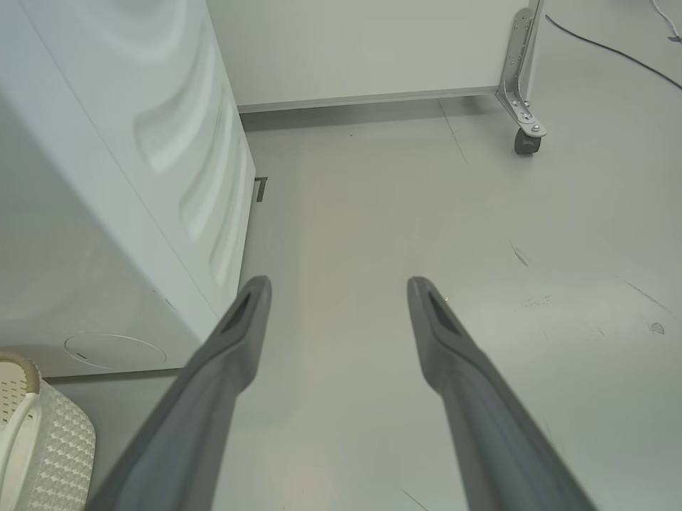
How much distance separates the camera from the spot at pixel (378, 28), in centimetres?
72

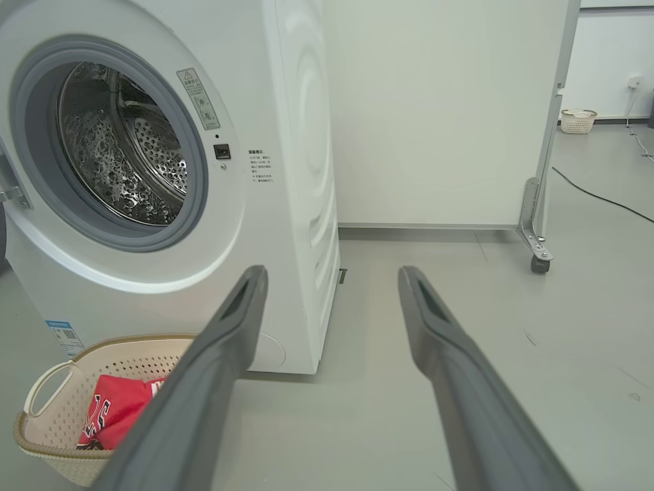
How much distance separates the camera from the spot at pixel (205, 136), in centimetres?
48

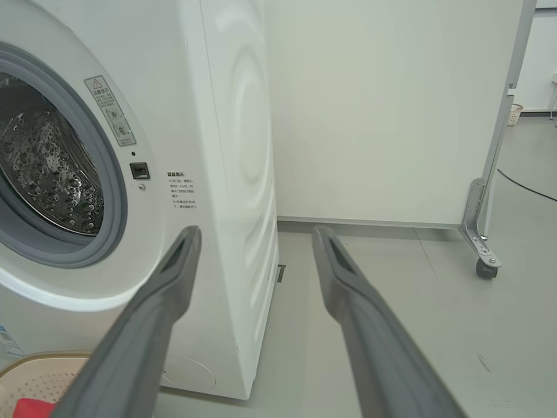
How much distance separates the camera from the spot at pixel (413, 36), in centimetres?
75

